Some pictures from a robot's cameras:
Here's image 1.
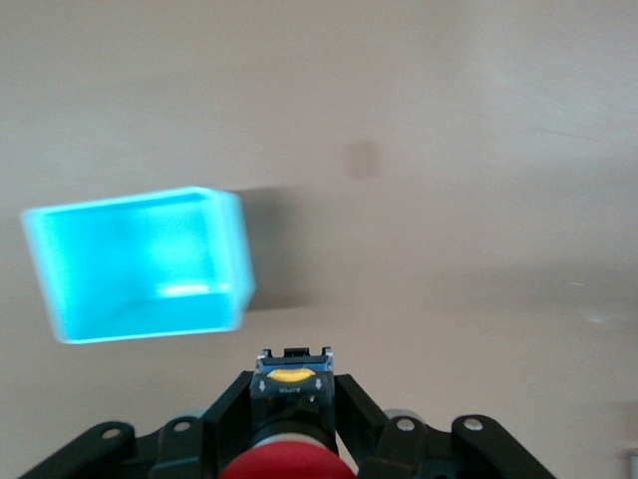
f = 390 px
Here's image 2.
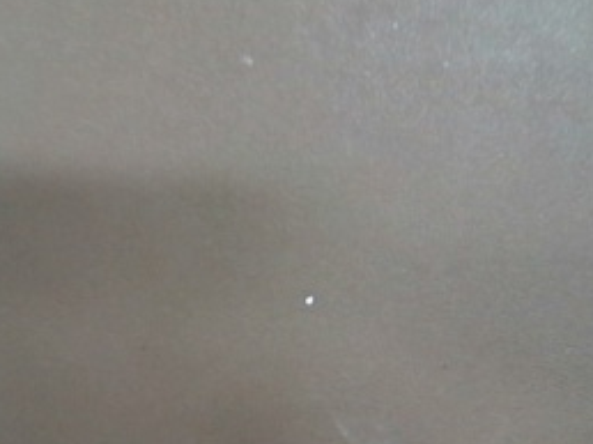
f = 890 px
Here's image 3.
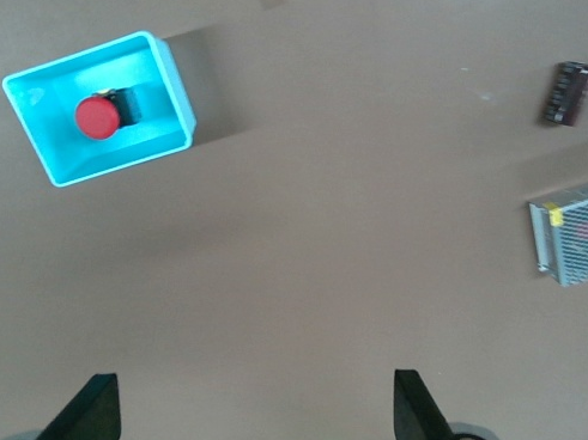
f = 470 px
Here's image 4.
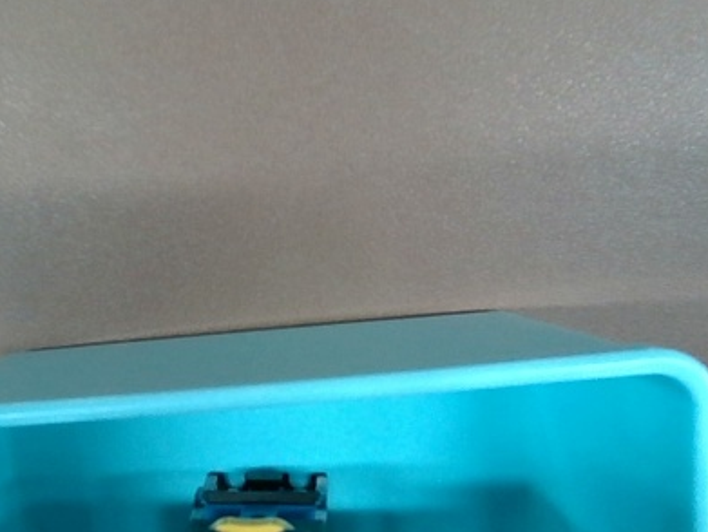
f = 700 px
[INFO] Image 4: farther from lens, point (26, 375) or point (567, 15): Point (567, 15)
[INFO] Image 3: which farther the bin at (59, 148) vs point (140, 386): Point (140, 386)
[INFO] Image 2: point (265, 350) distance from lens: 7 in
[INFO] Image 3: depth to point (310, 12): 18 in
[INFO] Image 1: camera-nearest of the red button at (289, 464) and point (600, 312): The red button at (289, 464)
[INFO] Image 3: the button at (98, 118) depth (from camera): 16 in
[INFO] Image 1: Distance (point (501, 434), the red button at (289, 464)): 2 in
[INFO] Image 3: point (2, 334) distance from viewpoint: 23 in
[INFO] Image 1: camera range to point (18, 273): 15 in
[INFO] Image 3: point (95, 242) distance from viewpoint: 21 in
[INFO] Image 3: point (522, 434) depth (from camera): 26 in
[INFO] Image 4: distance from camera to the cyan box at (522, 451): 7 in
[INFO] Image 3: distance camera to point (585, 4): 18 in
